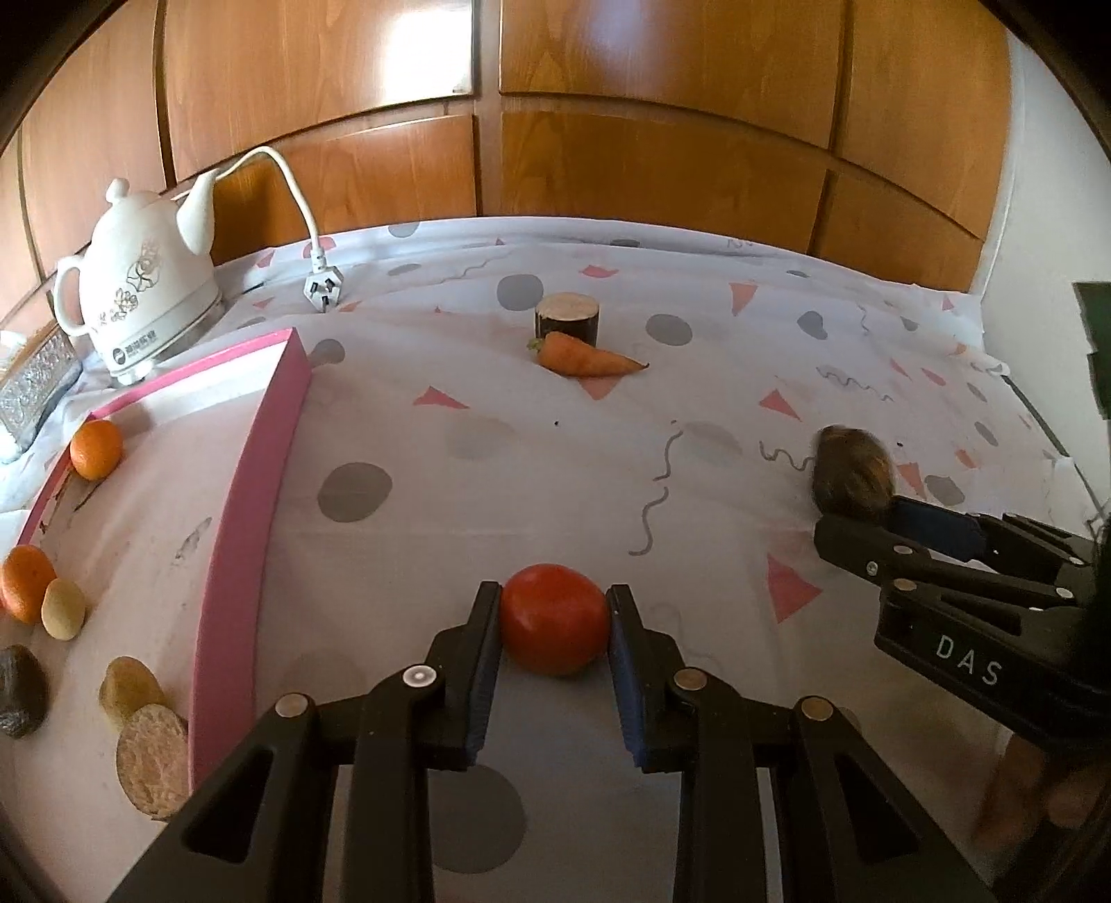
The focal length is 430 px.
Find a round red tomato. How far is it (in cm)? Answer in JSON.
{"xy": [553, 617], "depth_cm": 10.1}
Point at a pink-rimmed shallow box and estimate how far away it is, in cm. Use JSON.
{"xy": [254, 501], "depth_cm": 12.3}
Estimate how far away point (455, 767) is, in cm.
6.4
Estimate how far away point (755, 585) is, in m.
0.134
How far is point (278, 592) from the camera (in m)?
0.119
